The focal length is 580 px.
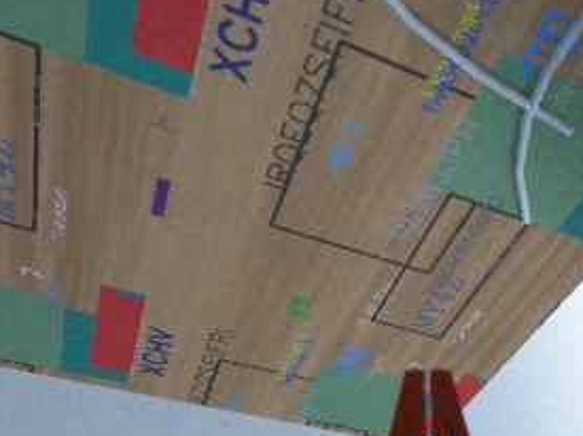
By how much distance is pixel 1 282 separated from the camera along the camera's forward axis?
271 millimetres

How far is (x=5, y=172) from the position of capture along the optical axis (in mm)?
231

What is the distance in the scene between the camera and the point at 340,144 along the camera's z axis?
0.203 metres

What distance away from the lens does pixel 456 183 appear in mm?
206

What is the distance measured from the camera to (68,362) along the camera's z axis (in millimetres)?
305

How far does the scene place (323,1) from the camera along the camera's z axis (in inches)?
6.80

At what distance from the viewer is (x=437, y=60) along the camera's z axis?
0.178 metres

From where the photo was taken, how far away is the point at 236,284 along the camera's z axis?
0.838ft
